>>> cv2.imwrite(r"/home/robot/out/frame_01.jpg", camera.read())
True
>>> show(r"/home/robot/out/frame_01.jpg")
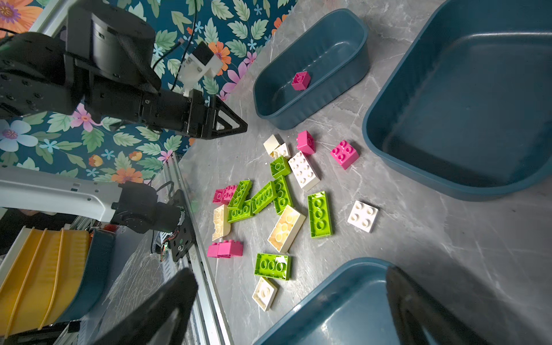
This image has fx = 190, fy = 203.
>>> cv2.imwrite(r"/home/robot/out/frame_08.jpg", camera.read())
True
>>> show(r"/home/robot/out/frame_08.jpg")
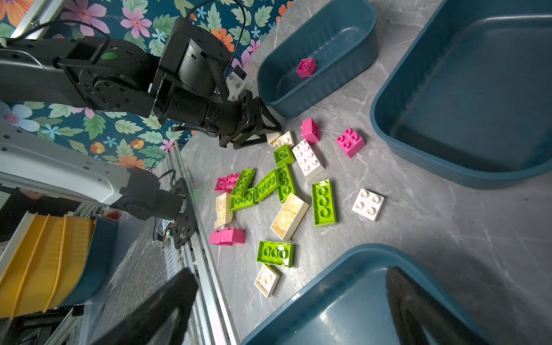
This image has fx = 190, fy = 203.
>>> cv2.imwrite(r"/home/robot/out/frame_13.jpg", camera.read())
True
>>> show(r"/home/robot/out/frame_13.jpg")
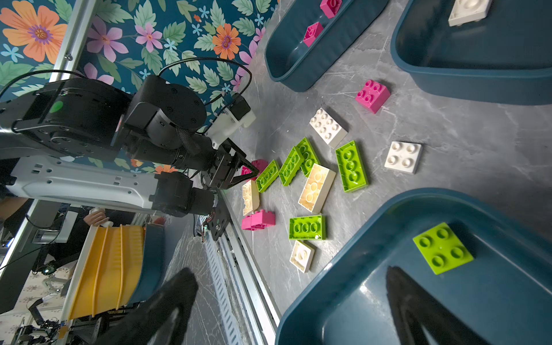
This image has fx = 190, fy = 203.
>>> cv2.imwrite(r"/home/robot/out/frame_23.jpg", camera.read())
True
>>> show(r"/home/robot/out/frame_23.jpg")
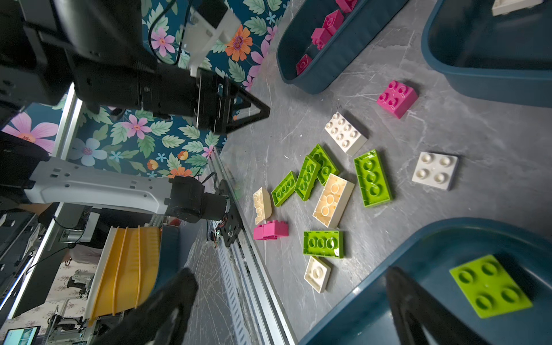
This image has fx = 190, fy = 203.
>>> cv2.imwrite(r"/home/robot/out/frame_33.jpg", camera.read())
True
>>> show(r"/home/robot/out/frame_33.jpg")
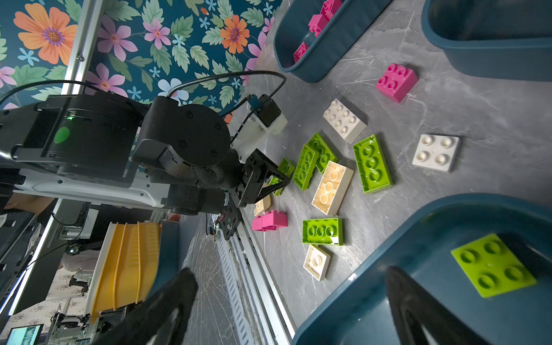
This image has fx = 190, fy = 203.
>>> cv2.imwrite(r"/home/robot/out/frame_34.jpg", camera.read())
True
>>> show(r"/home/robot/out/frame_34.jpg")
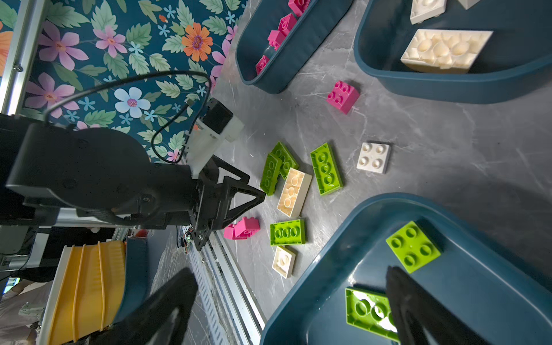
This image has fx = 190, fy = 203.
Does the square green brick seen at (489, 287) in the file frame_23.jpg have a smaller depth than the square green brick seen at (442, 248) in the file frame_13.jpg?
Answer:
yes
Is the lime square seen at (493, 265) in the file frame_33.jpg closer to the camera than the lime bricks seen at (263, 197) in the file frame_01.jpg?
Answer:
yes
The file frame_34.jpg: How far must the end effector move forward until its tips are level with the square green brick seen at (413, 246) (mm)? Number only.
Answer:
61
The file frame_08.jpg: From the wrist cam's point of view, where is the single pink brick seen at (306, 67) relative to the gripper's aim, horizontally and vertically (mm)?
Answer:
right: 45 and up: 79
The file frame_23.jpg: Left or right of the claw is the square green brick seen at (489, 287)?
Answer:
right
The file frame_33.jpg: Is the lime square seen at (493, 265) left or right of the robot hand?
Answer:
right
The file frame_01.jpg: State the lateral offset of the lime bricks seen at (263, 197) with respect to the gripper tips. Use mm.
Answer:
left: 43
